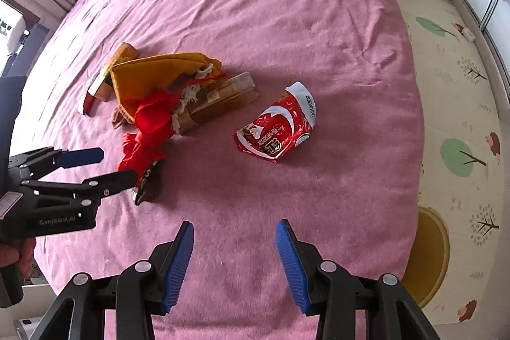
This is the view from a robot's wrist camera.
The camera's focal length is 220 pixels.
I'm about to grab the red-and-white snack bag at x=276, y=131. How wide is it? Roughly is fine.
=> About 5 cm, judging by the image.
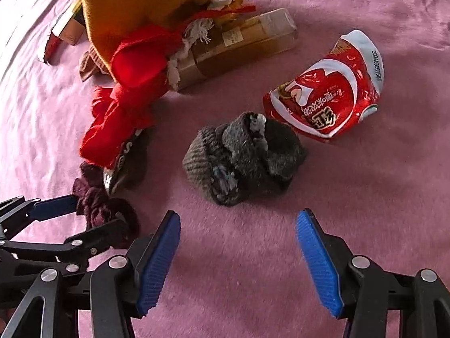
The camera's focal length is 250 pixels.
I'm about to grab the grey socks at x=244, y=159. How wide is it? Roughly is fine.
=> About 5 cm, judging by the image.
